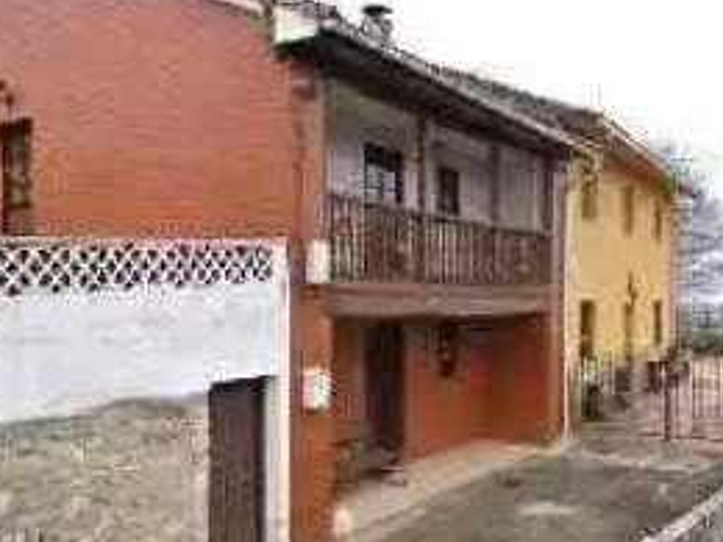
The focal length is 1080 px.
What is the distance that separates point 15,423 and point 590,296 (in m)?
14.3

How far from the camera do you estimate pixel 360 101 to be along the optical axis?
44.0ft

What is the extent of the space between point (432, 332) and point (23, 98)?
6581mm

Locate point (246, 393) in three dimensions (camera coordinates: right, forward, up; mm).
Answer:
(-1073, 10253, -1158)

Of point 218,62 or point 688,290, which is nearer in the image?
point 218,62

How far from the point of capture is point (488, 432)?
686 inches

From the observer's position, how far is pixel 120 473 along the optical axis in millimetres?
8498

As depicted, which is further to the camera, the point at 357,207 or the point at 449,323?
the point at 449,323

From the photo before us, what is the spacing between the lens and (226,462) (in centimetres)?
996

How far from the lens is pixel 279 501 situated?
1040cm

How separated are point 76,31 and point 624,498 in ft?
28.0

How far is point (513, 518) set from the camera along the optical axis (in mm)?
12236

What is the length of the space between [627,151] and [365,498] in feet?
37.0

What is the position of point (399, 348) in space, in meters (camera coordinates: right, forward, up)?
(0.55, 15.39, -1.11)

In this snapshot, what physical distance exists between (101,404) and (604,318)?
14805mm

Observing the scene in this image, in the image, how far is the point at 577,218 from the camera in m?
19.0

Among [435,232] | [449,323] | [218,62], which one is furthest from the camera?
[449,323]

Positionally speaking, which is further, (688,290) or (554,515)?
(688,290)

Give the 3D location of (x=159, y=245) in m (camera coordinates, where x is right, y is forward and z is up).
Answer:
(-1.65, 9.05, 0.20)

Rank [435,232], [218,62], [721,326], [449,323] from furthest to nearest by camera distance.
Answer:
[721,326]
[449,323]
[435,232]
[218,62]

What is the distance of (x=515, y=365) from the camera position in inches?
680

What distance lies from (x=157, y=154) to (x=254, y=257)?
2.28m

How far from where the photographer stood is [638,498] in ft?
43.4
